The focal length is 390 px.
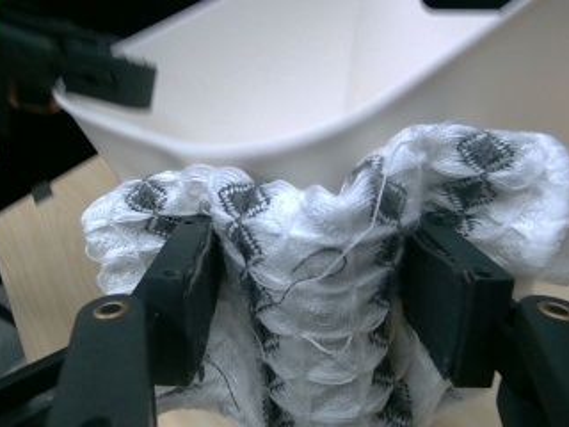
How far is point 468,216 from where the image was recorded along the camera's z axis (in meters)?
0.094

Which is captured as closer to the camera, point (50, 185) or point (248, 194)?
point (248, 194)

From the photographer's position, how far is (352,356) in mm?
86

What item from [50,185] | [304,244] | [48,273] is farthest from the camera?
[50,185]

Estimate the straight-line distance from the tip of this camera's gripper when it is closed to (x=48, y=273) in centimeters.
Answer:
28.9

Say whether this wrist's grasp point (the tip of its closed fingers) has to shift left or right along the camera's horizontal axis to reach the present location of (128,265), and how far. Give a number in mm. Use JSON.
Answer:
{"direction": "left", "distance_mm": 46}

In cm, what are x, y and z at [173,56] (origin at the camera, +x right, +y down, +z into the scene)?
(-7.0, -9.9, 24.0)

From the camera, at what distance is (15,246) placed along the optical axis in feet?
1.180

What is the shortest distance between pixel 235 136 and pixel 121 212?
187 mm

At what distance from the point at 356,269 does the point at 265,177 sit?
0.033 meters

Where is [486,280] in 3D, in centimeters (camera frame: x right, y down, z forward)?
(3.4, 1.1, 6.7)

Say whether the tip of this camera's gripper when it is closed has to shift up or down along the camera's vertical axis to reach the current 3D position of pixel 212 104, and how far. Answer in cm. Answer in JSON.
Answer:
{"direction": "up", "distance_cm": 8.1}

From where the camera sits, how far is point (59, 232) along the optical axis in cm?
35.7

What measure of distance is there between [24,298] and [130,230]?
10.51 inches

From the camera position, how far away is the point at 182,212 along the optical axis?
0.096m

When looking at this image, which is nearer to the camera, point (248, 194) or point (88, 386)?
point (88, 386)

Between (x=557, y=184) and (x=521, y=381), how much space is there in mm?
49

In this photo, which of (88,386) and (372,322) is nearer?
(88,386)

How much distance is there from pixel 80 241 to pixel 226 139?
0.172 metres

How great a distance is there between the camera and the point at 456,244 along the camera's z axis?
80 mm

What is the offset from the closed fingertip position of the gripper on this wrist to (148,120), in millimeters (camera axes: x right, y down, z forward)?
(-92, -66, 129)

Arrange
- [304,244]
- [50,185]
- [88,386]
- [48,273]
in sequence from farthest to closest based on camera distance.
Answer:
[50,185] → [48,273] → [304,244] → [88,386]

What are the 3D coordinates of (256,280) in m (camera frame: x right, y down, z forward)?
(-0.006, 0.014, 0.084)

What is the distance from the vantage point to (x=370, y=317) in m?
0.085

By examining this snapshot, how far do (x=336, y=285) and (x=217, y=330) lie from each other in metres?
0.035

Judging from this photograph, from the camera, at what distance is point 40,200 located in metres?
0.417

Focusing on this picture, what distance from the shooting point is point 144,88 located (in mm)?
181
